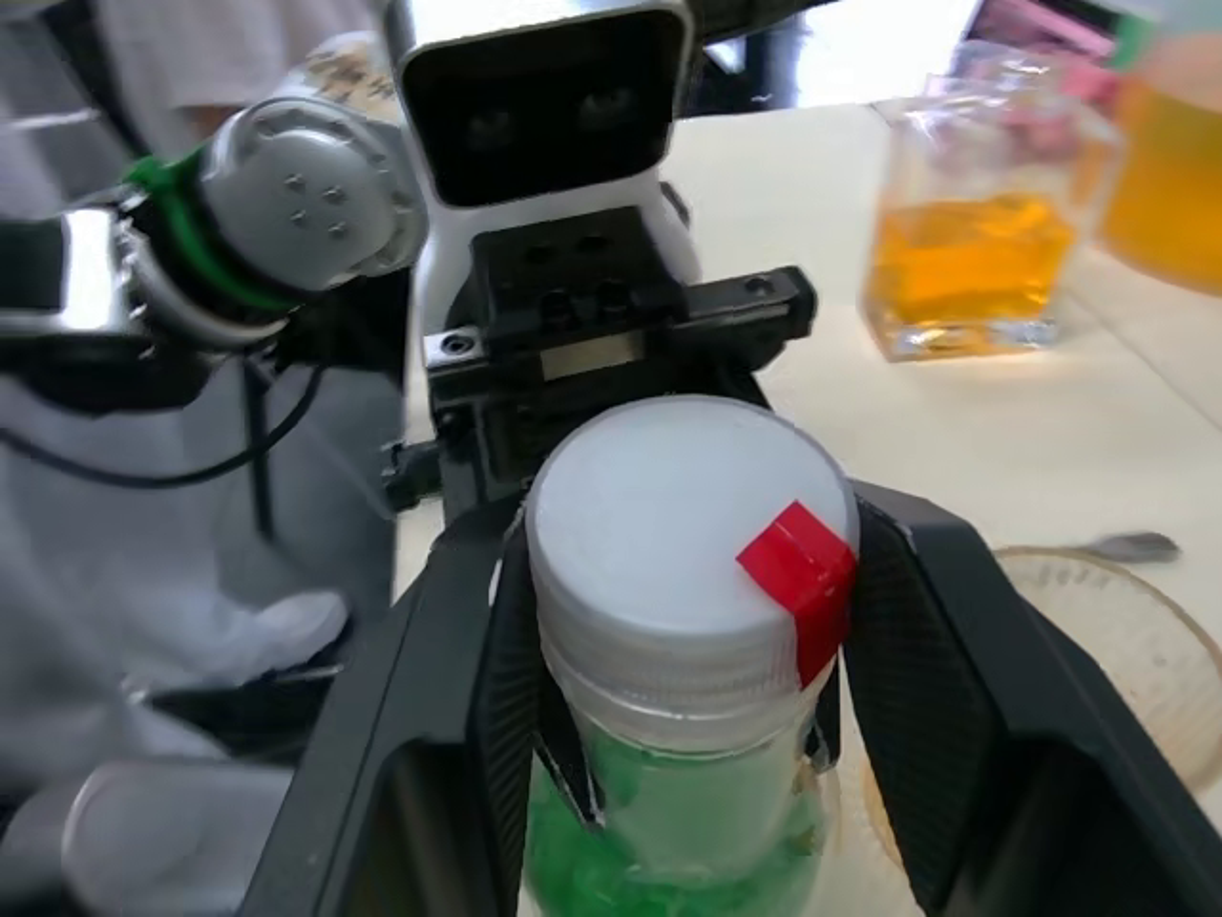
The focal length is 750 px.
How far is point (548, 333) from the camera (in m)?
0.12
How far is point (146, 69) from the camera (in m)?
0.82
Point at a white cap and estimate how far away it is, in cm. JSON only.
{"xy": [669, 648], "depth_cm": 7.2}
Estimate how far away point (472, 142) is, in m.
0.12
